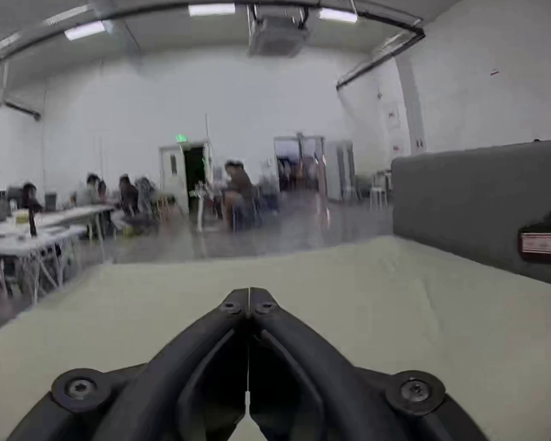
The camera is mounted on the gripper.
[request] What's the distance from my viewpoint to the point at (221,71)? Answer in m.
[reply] 6.318 m
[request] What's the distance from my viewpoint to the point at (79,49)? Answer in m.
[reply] 4.106 m
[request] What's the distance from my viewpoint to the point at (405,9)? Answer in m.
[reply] 4.290 m
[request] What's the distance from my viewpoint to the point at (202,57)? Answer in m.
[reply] 6.069 m
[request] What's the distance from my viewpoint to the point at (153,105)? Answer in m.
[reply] 6.008 m
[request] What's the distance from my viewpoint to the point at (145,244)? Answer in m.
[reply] 3.629 m
